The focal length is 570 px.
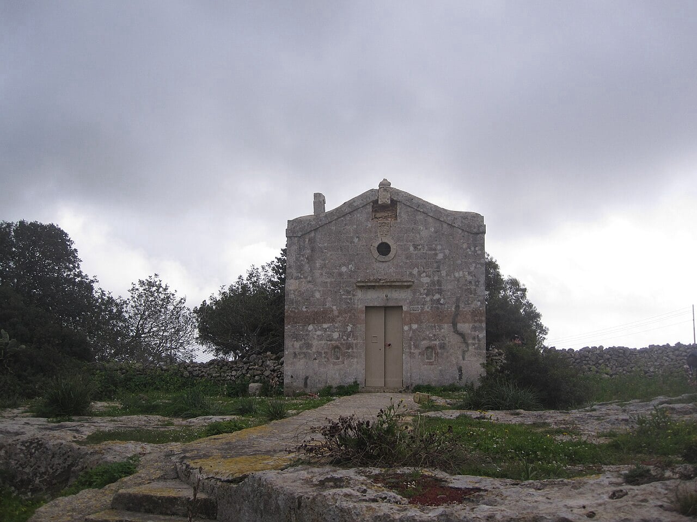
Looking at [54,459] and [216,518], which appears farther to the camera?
[54,459]

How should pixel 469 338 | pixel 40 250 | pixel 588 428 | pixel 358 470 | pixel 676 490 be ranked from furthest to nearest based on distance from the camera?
1. pixel 40 250
2. pixel 469 338
3. pixel 588 428
4. pixel 358 470
5. pixel 676 490

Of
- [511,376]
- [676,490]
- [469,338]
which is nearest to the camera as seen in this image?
[676,490]

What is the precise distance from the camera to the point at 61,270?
24.9 m

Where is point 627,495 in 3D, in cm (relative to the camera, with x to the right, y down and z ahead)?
(169, 142, 344)

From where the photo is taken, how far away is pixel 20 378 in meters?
16.8

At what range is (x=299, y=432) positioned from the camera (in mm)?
7473

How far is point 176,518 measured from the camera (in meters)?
4.91

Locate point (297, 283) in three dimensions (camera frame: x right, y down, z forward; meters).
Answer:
(-1.56, 0.68, 17.41)

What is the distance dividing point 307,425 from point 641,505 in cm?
555

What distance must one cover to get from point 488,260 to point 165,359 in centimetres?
1602

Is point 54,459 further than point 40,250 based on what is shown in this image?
No

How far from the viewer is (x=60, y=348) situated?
19.6 meters

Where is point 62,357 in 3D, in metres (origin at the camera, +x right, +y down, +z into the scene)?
(-9.50, 3.21, 18.84)

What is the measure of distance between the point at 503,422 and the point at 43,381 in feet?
45.4

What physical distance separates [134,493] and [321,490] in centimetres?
228

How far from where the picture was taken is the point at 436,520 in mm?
3318

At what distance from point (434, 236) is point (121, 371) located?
1114 centimetres

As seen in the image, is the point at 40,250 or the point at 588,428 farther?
the point at 40,250

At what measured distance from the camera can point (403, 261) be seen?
1716 cm

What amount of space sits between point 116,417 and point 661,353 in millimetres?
16807

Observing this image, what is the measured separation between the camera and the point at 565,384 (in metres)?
11.5

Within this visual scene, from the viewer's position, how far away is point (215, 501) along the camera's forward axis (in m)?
4.84
